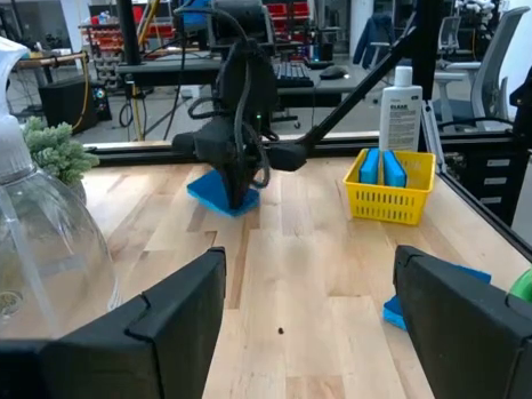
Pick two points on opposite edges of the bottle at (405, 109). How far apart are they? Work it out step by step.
Real span ≈ 6.7 cm
Edges: (382, 108), (420, 110)
Apparent span = sqrt((420 - 382)^2 + (110 - 108)^2) = 38 px
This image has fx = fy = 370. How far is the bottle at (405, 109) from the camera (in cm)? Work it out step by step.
Distance = focal length * real span / apparent span = 370 * 6.7 / 38 = 65.2 cm
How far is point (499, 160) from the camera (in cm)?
76.7
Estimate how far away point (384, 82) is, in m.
0.72
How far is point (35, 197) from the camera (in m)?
0.17
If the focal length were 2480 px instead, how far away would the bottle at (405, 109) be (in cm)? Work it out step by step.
Distance = focal length * real span / apparent span = 2480 * 6.7 / 38 = 437.3 cm
